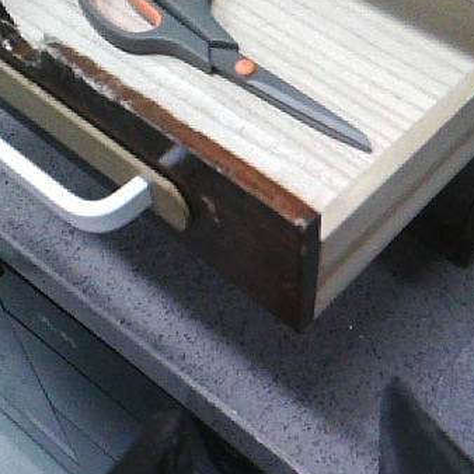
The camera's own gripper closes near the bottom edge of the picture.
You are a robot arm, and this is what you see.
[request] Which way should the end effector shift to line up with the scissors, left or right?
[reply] Left!
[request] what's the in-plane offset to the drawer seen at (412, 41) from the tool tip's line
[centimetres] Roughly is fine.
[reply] About 7 cm to the right and 6 cm up.
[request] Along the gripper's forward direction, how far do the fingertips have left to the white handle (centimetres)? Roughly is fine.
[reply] Close to 16 cm.
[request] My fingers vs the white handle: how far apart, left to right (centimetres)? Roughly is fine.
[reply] About 7 cm to the left.
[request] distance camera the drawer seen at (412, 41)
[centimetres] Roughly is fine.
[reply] Around 37 cm.
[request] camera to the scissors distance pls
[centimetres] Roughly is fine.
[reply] 36 cm.
